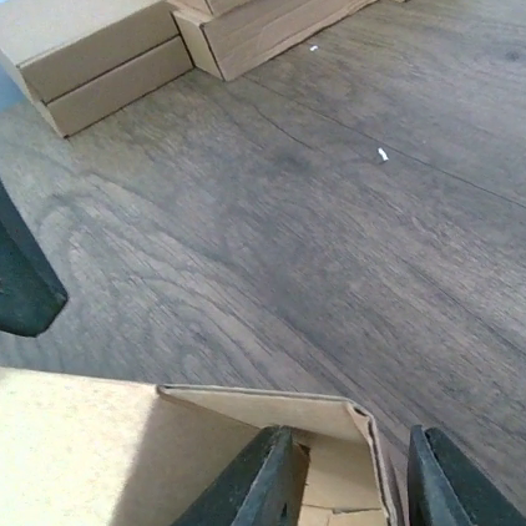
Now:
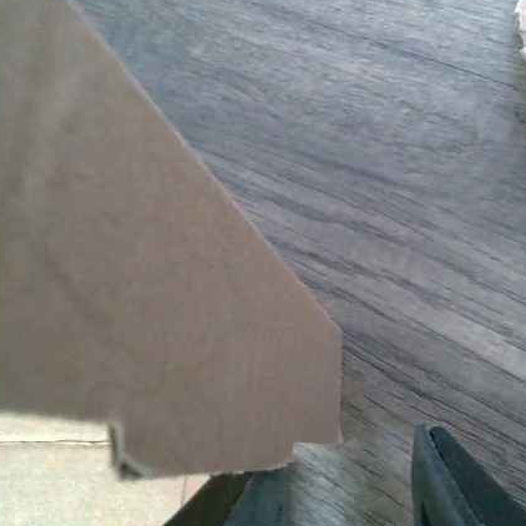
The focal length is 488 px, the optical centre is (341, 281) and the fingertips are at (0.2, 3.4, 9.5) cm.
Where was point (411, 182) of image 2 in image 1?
[487, 454]
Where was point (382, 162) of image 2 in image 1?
[469, 429]
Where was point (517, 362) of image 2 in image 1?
out of view
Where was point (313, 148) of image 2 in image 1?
[421, 399]
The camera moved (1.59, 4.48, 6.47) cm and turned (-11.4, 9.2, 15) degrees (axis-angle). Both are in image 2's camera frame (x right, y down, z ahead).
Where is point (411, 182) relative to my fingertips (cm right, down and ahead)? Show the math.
Match in image 1: (487, 454)
Lens distortion: small
Without the rotation = (487, 454) rotated by (11.4, -9.2, -15) degrees = (426, 317)
Shift in y = 317 - 182 = 135 px
Pixels from centre = 317 - 281 = 36 px
Depth = (focal length × move down - pixels from centre × move ahead) / shift = (488 × 4.48 - 36 × 6.47) / 135 = (2186.24 - 232.92) / 135 = 1953.32 / 135 = 14.5 cm
Right of the camera = (x - centre x) × depth / focal length = (411 - 341) × 14.5 / 488 = 2.1 cm
Down from the camera = (y - centre y) × depth / focal length = (182 - 281) × 14.5 / 488 = -2.9 cm
Offset = (right, down, depth) - fingertips = (2.1, -2.9, 14.5) - (0.2, 3.4, 9.5) = (1.9, -6.3, 5.0) cm
Between the fingers? no
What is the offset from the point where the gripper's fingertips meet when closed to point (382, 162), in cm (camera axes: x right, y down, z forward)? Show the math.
Match in image 1: (469, 429)
Lens distortion: small
Without the rotation = (469, 429) rotated by (11.4, -9.2, -15) degrees = (405, 300)
Shift in y = 300 - 162 = 138 px
Pixels from centre = 300 - 281 = 19 px
Depth = (focal length × move down - pixels from centre × move ahead) / shift = (488 × 4.48 - 19 × 6.47) / 138 = (2186.24 - 122.93) / 138 = 2063.31 / 138 = 15.0 cm
Right of the camera = (x - centre x) × depth / focal length = (382 - 341) × 15.0 / 488 = 1.3 cm
Down from the camera = (y - centre y) × depth / focal length = (162 - 281) × 15.0 / 488 = -3.7 cm
Offset = (right, down, depth) - fingertips = (1.3, -3.7, 15.0) - (0.2, 3.4, 9.5) = (1.1, -7.1, 5.5) cm
Between the fingers? no
